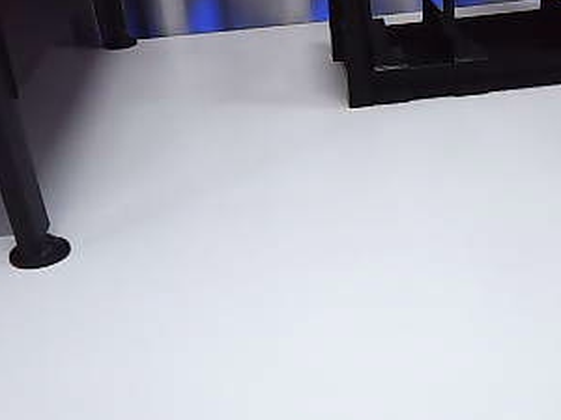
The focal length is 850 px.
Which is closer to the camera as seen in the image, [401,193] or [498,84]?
[401,193]

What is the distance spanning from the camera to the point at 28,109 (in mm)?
617

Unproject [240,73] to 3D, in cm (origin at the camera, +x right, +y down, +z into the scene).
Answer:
(-2.9, -10.1, 65.0)

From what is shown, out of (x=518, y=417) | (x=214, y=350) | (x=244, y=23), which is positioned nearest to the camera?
(x=518, y=417)

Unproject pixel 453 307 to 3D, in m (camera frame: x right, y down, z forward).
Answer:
(0.072, 0.040, 0.347)

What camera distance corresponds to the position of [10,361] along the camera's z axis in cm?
34.4

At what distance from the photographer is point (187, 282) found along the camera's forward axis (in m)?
0.39

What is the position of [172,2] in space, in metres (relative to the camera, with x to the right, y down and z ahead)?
(-0.090, -0.175, 0.754)

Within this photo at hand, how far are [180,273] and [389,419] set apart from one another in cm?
14.1

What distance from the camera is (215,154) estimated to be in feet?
1.69

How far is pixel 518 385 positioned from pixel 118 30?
53.9cm

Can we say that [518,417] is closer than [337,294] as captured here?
Yes

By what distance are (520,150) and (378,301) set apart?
173 millimetres

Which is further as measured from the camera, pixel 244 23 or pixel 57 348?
pixel 244 23

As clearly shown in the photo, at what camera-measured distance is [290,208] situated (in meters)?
0.44

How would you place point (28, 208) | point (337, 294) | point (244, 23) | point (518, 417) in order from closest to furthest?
1. point (518, 417)
2. point (337, 294)
3. point (28, 208)
4. point (244, 23)

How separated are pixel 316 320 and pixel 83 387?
96 mm

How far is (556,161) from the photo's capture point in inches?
18.23

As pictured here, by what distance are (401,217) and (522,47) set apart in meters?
0.22

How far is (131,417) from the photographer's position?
0.30 m

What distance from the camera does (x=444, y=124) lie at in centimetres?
52.6

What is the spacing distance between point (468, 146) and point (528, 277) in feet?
0.48

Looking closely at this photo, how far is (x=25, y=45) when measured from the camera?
0.42 m
